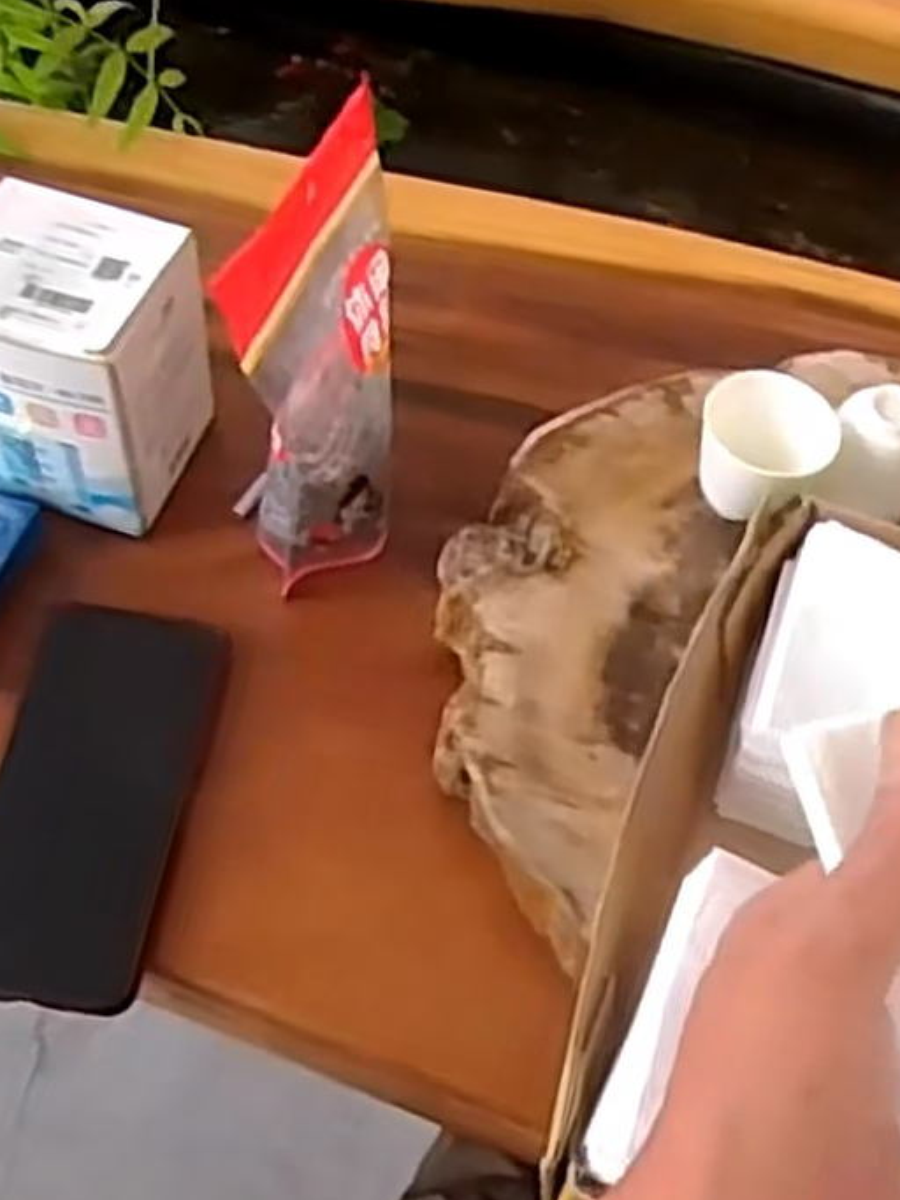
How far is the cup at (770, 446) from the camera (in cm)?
54.5
